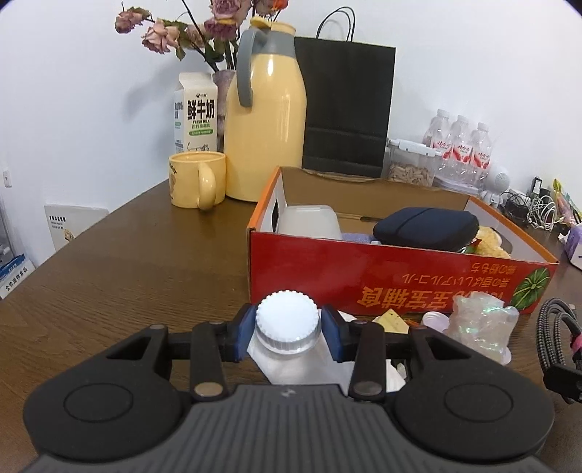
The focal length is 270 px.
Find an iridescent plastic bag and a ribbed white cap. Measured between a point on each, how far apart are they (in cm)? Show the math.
Iridescent plastic bag: pixel (479, 321), depth ≈ 13.9 cm
Ribbed white cap: pixel (287, 317), depth ≈ 15.0 cm
Difference across the image ≈ 12.4 cm
Depth difference = 15.0 - 13.9 = 1.1 cm
Distance = sqrt(difference across the image^2 + depth difference^2) = sqrt(12.4^2 + 1.1^2) = 12.4 cm
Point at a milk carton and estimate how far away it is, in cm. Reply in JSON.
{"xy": [196, 92], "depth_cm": 43.9}
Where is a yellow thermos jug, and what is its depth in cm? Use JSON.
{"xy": [265, 97], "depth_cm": 36.7}
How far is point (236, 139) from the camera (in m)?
0.403
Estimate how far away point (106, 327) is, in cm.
17.6
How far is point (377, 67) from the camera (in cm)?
43.6
